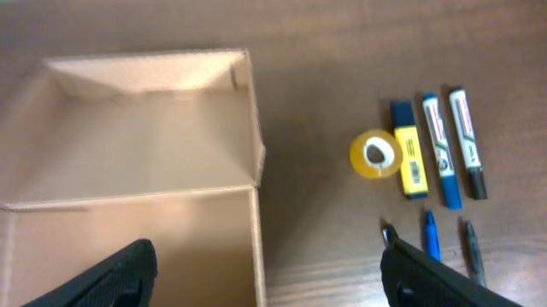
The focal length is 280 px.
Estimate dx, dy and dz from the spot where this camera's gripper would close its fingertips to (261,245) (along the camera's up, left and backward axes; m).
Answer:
(-0.069, 0.013, -0.217)

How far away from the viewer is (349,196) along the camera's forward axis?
1.070 ft

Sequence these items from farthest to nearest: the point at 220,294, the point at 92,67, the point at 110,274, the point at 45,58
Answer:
1. the point at 45,58
2. the point at 220,294
3. the point at 92,67
4. the point at 110,274

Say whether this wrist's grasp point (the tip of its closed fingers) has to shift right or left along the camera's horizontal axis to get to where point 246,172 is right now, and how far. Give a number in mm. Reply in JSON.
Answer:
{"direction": "left", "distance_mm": 22}

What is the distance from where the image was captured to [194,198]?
31.9cm

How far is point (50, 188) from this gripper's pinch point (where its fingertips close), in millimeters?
224

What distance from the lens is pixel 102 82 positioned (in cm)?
28.6

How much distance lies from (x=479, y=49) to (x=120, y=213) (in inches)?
19.61

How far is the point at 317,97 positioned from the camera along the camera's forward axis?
347 millimetres

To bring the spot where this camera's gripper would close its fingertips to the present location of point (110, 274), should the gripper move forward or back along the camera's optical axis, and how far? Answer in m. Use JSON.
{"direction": "back", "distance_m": 0.026}

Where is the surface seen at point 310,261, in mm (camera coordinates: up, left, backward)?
(-120, -41, -311)

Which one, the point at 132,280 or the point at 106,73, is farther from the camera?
the point at 106,73

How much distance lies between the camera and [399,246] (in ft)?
0.278

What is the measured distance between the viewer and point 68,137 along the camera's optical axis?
0.259 m

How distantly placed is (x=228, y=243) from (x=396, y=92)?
0.907 ft

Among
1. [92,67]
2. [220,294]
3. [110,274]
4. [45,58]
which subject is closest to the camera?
[110,274]

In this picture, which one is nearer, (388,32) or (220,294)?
(220,294)

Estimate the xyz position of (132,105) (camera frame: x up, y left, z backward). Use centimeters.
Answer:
(5.1, 14.8, -28.7)

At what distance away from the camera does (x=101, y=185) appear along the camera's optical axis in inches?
9.00

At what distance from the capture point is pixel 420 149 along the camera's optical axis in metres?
0.323

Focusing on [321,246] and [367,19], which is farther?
[367,19]

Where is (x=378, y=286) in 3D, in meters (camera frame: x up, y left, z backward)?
(-0.148, -0.116, -0.309)

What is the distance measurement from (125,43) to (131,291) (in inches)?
14.10

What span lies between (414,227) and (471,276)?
0.084 m

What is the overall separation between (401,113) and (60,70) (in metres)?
0.367

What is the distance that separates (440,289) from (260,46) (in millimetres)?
343

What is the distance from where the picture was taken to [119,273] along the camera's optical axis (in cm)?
7.3
